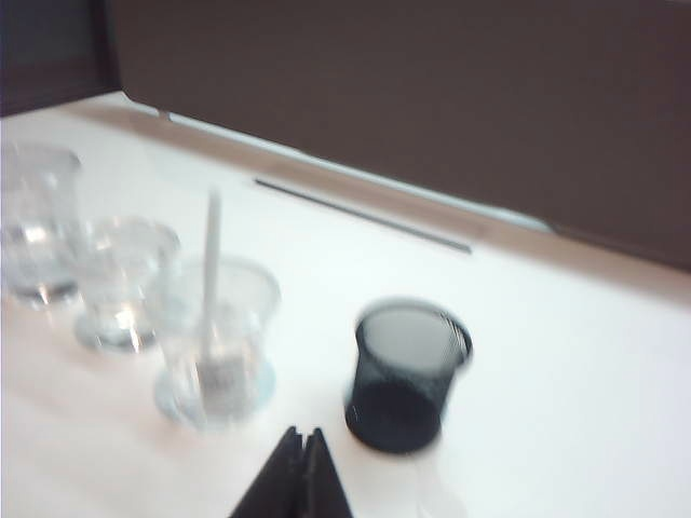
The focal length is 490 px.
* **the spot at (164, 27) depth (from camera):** 89.5 cm
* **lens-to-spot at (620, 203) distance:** 70.7 cm
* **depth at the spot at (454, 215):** 79.8 cm
